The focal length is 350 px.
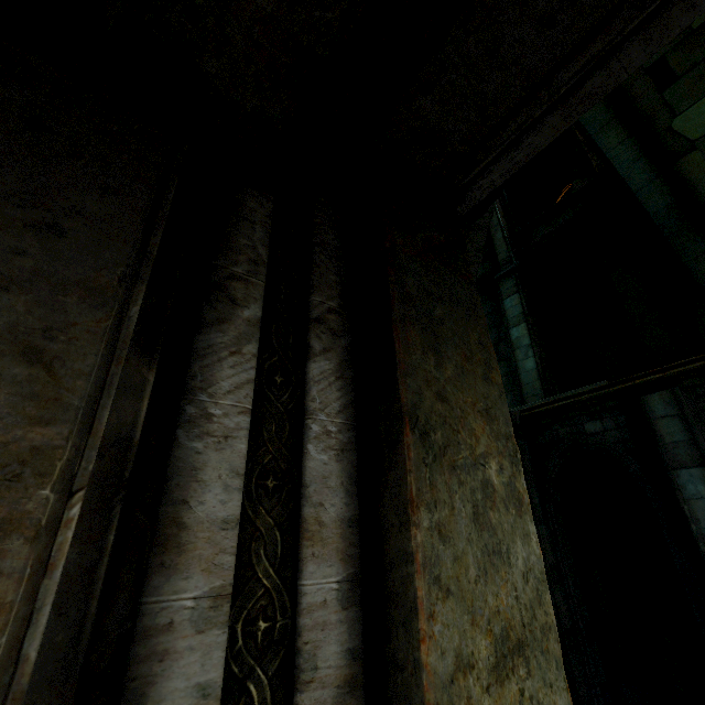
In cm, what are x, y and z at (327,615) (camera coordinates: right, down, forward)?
(-7, 73, 98)

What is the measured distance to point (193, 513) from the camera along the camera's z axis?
889mm

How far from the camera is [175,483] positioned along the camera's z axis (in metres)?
0.89

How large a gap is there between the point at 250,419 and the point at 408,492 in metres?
0.52

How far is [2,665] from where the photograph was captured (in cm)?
57

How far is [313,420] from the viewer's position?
3.91 feet

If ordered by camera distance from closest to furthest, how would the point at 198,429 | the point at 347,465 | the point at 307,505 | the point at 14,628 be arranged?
the point at 14,628
the point at 198,429
the point at 307,505
the point at 347,465

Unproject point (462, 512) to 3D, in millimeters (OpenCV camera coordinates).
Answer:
(341, 498, 1096)

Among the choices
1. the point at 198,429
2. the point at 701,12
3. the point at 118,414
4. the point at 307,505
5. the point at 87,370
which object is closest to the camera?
the point at 87,370

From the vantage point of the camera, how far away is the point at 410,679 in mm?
874

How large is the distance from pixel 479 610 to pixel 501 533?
0.25 meters

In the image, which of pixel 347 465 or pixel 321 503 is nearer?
pixel 321 503

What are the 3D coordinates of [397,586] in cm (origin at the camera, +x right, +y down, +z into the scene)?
(12, 65, 98)

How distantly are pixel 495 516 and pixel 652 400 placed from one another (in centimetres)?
675

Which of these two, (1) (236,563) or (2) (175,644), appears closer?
(2) (175,644)

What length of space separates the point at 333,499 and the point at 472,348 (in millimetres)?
837

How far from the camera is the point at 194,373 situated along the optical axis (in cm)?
103

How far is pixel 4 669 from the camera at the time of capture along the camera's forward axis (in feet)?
1.90

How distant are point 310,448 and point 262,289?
595 millimetres

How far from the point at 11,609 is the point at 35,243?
0.73m

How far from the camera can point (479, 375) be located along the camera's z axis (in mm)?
1452

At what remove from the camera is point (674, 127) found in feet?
24.0
